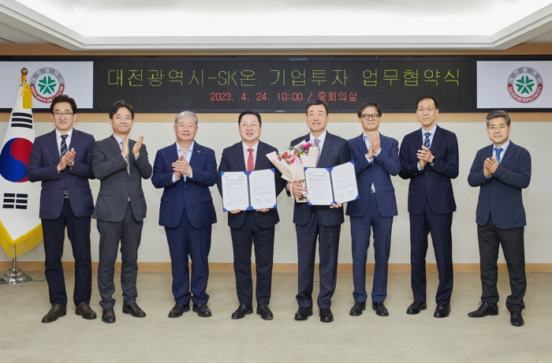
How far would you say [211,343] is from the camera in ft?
10.6

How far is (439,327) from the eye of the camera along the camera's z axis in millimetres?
3572

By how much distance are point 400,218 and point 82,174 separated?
12.5 feet

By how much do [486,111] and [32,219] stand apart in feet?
18.5

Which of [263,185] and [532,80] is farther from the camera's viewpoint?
[532,80]

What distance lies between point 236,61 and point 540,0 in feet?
11.3

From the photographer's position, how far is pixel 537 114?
5.59m

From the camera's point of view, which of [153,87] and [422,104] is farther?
[153,87]

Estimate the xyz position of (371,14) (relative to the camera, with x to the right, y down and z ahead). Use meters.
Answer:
(1.14, -2.01, 5.32)

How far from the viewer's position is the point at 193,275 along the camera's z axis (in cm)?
392

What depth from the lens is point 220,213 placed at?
224 inches

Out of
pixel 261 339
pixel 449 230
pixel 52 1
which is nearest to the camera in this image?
pixel 261 339

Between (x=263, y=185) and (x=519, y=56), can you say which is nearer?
(x=263, y=185)

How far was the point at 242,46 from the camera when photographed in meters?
5.30

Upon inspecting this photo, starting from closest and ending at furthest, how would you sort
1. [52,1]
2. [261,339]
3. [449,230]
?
1. [261,339]
2. [449,230]
3. [52,1]

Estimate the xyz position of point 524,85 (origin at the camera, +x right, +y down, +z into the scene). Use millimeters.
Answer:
(3107, -1197, 5531)

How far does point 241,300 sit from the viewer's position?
3.86 m

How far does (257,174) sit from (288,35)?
2431 millimetres

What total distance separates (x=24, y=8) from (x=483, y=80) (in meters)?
5.21

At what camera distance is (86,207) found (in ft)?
12.4

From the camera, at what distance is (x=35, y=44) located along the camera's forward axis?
5.64 meters

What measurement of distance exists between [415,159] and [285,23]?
2.60 m

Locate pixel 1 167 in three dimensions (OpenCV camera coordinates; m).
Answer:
(-3.16, -0.16, 5.09)
